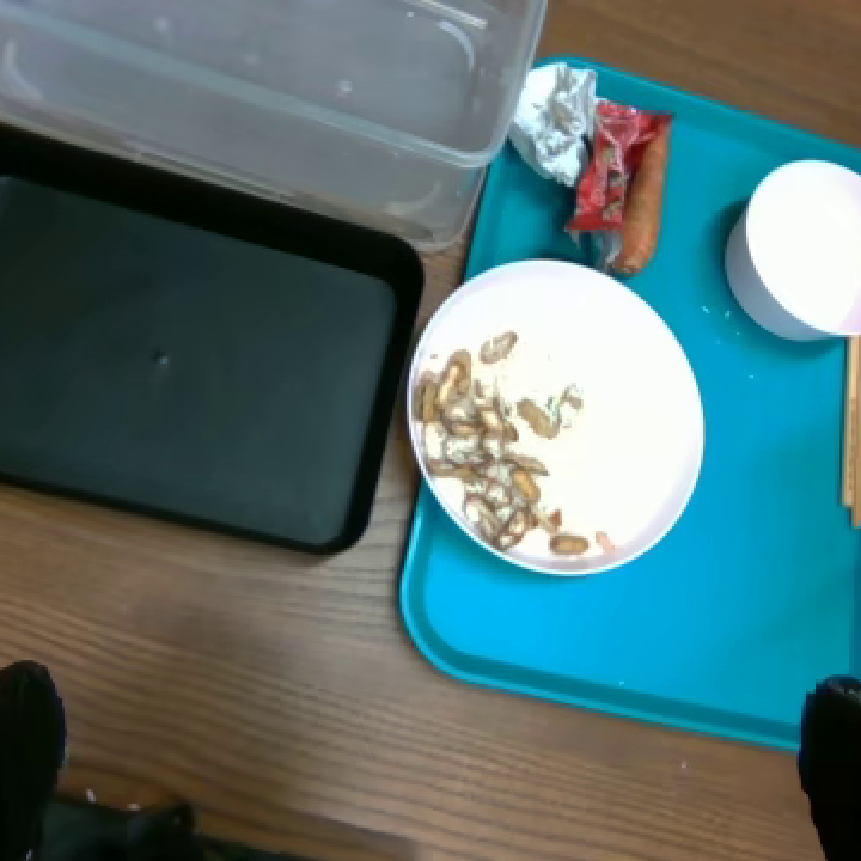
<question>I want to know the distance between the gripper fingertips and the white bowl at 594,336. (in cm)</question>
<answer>40.5</answer>
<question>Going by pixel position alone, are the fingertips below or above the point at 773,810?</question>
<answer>above</answer>
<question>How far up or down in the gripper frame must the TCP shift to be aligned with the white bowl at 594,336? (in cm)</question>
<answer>down by 8.4</answer>
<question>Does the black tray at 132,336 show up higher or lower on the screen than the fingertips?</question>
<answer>higher</answer>
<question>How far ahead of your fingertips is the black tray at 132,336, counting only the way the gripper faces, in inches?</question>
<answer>13.8</answer>
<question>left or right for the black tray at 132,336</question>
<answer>left</answer>
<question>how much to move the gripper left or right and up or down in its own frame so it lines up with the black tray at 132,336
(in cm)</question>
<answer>left by 17.2, then down by 7.2</answer>
